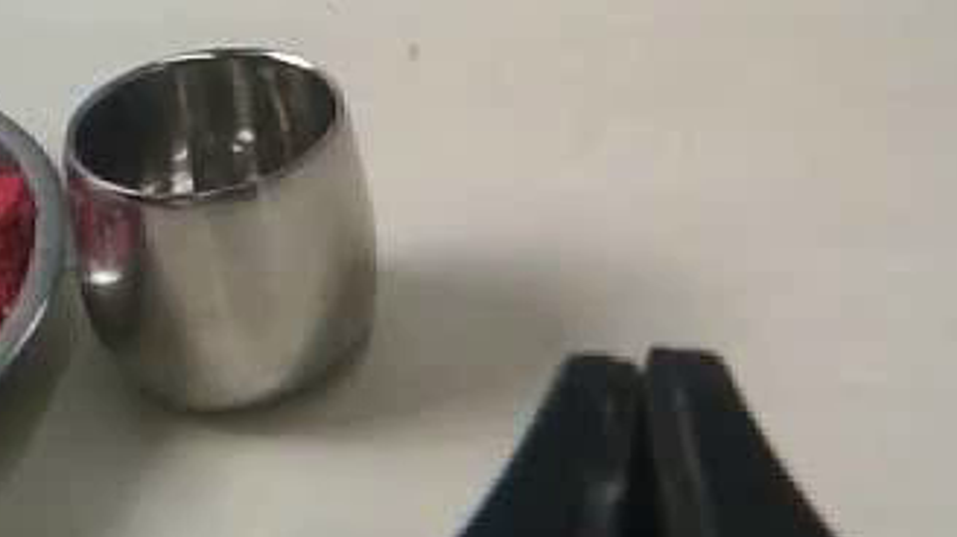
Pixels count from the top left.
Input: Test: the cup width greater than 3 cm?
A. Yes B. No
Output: A.
